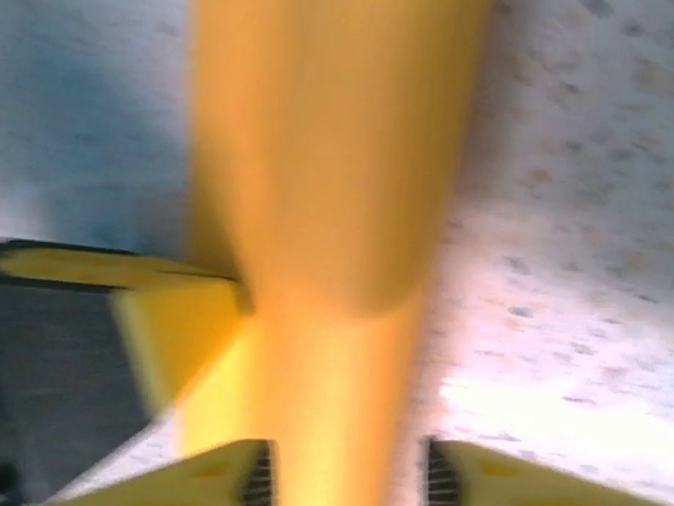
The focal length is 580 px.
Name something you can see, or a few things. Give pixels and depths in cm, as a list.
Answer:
- sheet (340, 87): 11.9 cm

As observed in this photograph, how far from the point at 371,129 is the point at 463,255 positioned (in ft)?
0.115

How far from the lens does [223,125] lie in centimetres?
15.5

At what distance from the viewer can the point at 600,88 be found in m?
0.104

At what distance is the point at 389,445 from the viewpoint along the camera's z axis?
14.9cm

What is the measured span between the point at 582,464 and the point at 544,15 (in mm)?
95

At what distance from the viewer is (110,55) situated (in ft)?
0.570

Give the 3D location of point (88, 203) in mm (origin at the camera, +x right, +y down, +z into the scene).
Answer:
(-87, -17, 201)

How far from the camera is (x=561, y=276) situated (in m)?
0.117

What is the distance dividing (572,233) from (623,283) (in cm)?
1.4

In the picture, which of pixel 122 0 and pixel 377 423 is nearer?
pixel 377 423

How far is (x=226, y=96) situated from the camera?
0.500 ft

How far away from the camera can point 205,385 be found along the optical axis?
0.624ft

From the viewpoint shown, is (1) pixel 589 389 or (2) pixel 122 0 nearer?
(1) pixel 589 389

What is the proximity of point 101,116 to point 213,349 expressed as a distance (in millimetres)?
86

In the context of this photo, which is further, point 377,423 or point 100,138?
point 100,138

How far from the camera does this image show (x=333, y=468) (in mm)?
151

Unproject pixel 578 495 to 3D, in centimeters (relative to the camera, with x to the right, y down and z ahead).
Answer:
(2.9, 2.9, 6.9)
